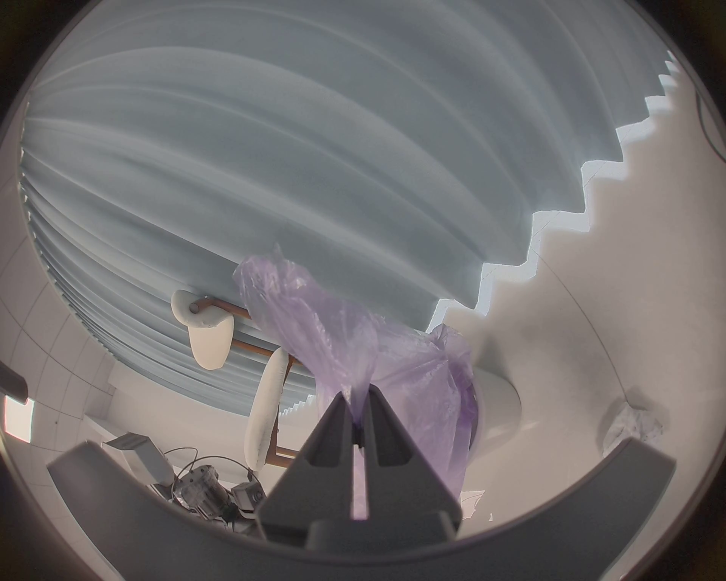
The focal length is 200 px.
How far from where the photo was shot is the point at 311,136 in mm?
274

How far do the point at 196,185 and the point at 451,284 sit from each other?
2.135ft

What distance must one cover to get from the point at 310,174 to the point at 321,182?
0.080ft

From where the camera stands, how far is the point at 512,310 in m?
0.392

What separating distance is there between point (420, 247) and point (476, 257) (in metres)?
0.189

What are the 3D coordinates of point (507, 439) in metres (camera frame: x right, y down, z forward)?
(0.288, 0.292, 0.271)

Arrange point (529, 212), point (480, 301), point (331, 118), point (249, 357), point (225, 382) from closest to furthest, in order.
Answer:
1. point (331, 118)
2. point (529, 212)
3. point (480, 301)
4. point (249, 357)
5. point (225, 382)

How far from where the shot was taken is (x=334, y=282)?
19.89 inches

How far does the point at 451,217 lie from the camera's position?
36.1 centimetres

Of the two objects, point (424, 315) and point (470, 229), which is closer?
point (470, 229)

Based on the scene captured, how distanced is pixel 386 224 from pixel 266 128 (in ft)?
0.929

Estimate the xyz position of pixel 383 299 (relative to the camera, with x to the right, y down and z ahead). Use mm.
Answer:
(62, 24, 558)

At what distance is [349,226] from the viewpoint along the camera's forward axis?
34.0cm

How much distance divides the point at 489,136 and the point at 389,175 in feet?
0.666

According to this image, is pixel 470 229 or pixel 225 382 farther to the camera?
pixel 225 382

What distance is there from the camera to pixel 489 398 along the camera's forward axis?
8.54 inches

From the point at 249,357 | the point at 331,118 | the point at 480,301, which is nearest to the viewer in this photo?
the point at 331,118

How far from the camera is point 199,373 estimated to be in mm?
1130

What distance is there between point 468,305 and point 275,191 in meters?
0.519

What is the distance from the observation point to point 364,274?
527 mm

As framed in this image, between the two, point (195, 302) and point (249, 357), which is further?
point (249, 357)

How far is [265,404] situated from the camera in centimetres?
42.4

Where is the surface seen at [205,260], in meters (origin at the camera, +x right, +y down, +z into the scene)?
(-0.447, -0.089, 0.464)
